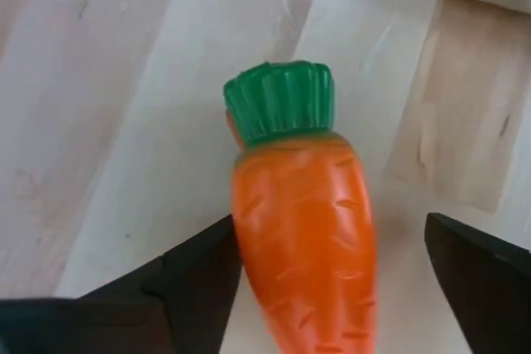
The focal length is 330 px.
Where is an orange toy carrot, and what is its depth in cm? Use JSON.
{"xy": [300, 233], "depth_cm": 7.1}
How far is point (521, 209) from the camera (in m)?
0.116
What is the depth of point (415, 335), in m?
0.110
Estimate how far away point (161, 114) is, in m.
0.107
